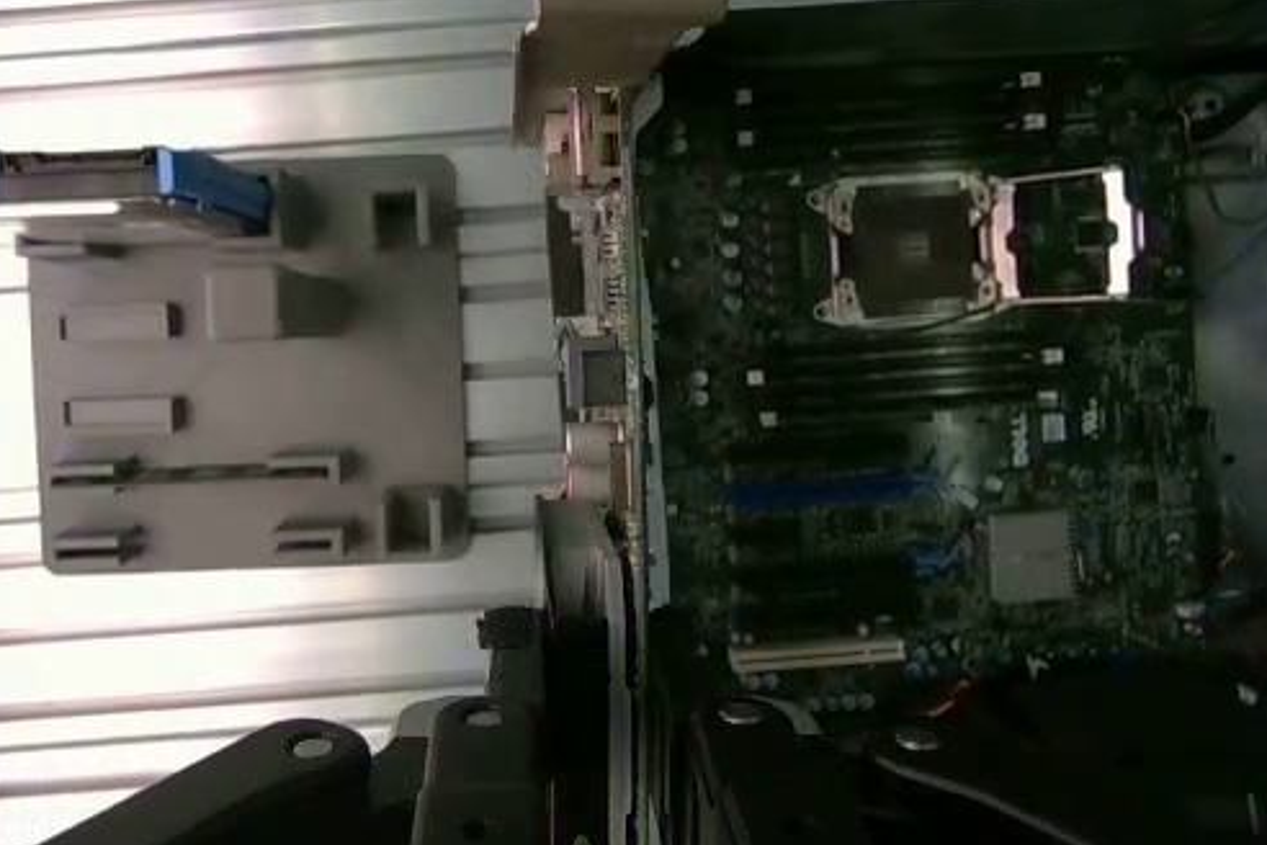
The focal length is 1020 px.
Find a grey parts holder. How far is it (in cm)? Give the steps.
Location: (245, 359)
Edge pixels: (32, 376), (462, 355)
Apparent size = sqrt((462 - 32)**2 + (376 - 355)**2) = 431 px
Real size ~ 21.9 cm
Depth = focal length * real size / apparent size = 1020 * 21.9 / 431 = 51.8 cm
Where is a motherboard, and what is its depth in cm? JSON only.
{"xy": [902, 400], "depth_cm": 50.7}
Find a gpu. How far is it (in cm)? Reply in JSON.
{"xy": [591, 709], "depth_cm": 13.7}
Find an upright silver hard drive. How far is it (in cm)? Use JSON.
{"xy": [65, 176], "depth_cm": 36.6}
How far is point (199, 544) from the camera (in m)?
0.518
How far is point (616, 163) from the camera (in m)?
0.149
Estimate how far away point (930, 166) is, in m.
0.505
